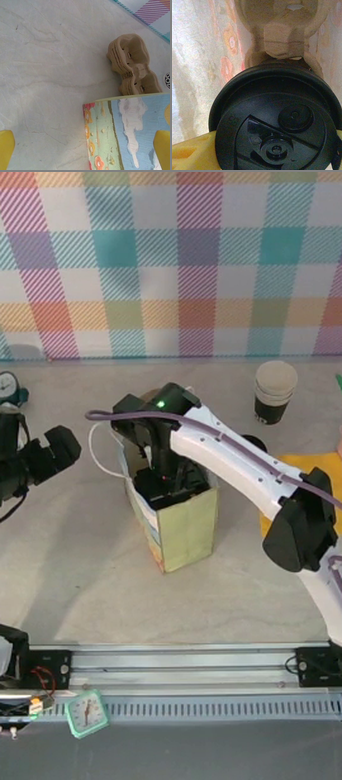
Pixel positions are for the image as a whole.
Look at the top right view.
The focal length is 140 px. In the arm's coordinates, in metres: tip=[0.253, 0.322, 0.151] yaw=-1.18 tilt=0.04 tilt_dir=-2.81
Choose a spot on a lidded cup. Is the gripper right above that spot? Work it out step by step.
Lidded cup: at (277, 120)
Going straight down, the gripper lands at: (276, 138)
Error right in the picture ≈ 0.001 m
Error up in the picture ≈ 0.020 m
Picture right, in the arm's axes = (cos(yaw), sin(yaw)) = (cos(-1.18), sin(-1.18)) = (0.381, -0.925)
Picture up, in the arm's axes = (-sin(yaw), cos(yaw)) = (0.925, 0.381)
Move = error right × picture right + error up × picture up = 0.001 × (0.381, -0.925) + 0.020 × (0.925, 0.381) = (0.019, 0.007) m
Goal = tip + move = (0.253, 0.322) + (0.019, 0.007) = (0.272, 0.329) m
Distance to move = √(0.019² + 0.007²) = 0.02025 m
Lined up (within 0.02 m)? 0.02025 ≥ 0.02, so no
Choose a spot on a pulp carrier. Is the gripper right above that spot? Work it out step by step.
Pulp carrier: at (284, 32)
Going straight down, the gripper lands at: (276, 138)
Error right in the picture ≈ 0.007 m
Error up in the picture ≈ 0.059 m
Picture right, in the arm's axes = (cos(yaw), sin(yaw)) = (cos(-1.18), sin(-1.18)) = (0.381, -0.925)
Picture up, in the arm's axes = (-sin(yaw), cos(yaw)) = (0.925, 0.381)
Move = error right × picture right + error up × picture up = 0.007 × (0.381, -0.925) + 0.059 × (0.925, 0.381) = (0.057, 0.016) m
Goal = tip + move = (0.253, 0.322) + (0.057, 0.016) = (0.310, 0.338) m
Distance to move = √(0.057² + 0.016²) = 0.059 m
Lined up (within 0.02 m)? 0.059 ≥ 0.02, so no
